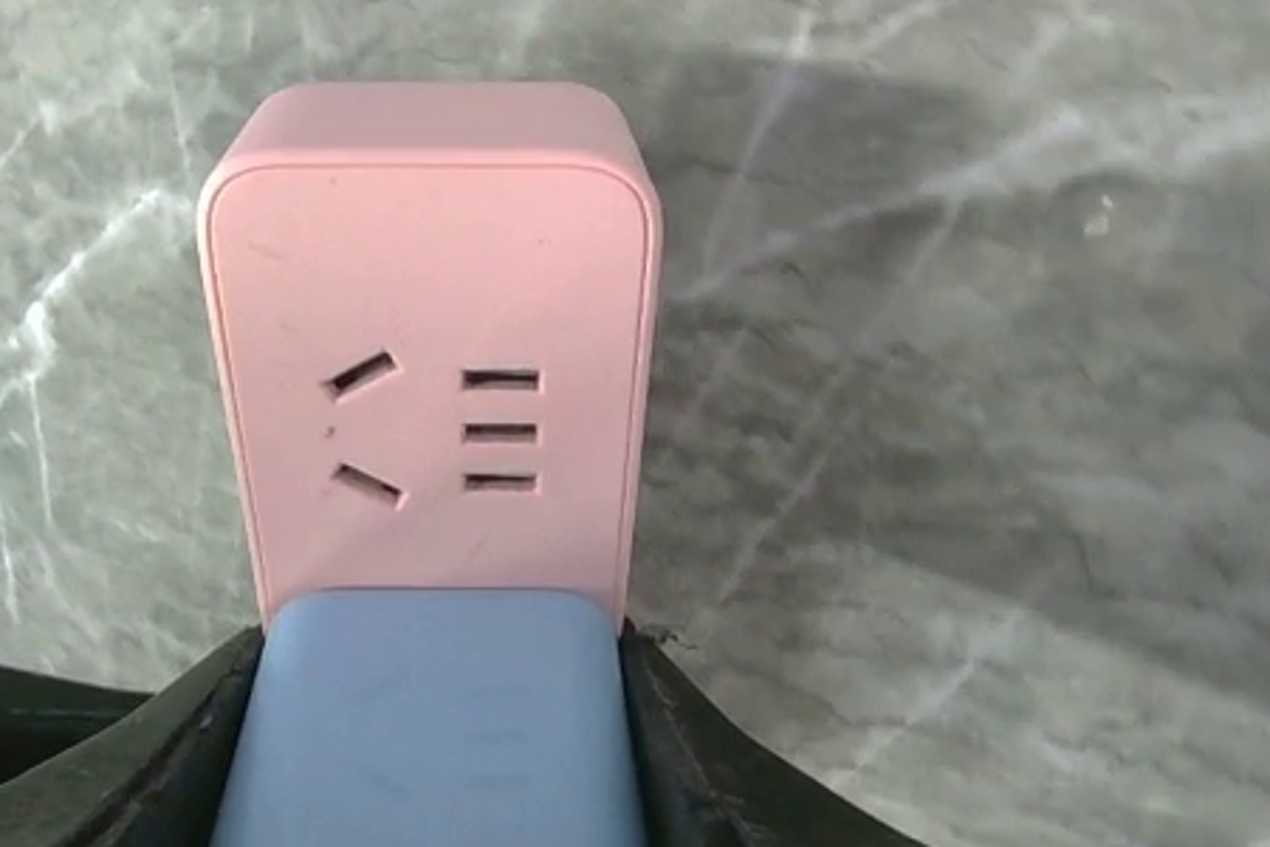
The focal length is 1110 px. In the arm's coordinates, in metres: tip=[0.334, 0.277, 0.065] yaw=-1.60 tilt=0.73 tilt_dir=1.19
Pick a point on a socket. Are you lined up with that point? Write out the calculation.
Socket: at (433, 255)
Spot straight below the gripper: (650, 487)
Gap right in the picture: about 0.008 m, after correcting for the viewing angle (in raw pixels, the point is left of the landing spot)
Gap up in the picture: about 0.062 m
Picture right, in the arm's axes = (cos(yaw), sin(yaw)) = (cos(-1.60), sin(-1.60)) = (-0.029, -1.000)
Picture up, in the arm's axes = (-sin(yaw), cos(yaw)) = (1.000, -0.029)
Move = gap right * picture right + gap up * picture up = 0.008 * (-0.029, -1.000) + 0.062 * (1.000, -0.029) = (0.062, -0.010) m
New position = tip + move = (0.334, 0.277) + (0.062, -0.010) = (0.396, 0.267) m
Length of the move = sqrt(0.062^2 + (-0.010)^2) = 0.063 m
Lined up (within 0.02 m)? 0.063 >= 0.02, so no
